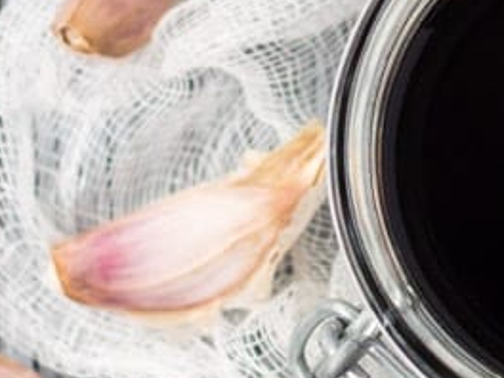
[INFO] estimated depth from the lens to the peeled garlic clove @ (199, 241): 41.6 centimeters
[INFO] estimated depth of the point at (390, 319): 38.2 centimeters
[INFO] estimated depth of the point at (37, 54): 42.6 centimeters
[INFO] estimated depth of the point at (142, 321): 41.9 centimeters
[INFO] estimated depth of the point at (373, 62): 38.6 centimeters
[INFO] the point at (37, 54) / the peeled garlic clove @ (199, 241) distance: 4.0 centimeters
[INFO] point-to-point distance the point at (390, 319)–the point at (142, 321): 5.5 centimeters
